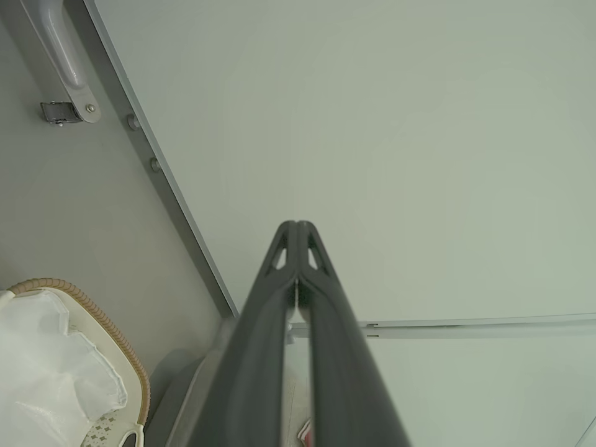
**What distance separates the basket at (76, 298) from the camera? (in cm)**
36.2 centimeters from the camera.

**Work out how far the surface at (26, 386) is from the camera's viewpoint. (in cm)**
About 36.8 centimeters.

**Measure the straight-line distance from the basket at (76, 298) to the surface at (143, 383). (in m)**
~0.191 meters

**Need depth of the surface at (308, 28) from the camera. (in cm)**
The camera is 48.3 centimeters from the surface at (308, 28).

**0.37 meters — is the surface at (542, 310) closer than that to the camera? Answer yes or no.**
No.

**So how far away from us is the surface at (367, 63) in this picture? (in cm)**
It's roughly 50.1 centimeters from the lens.

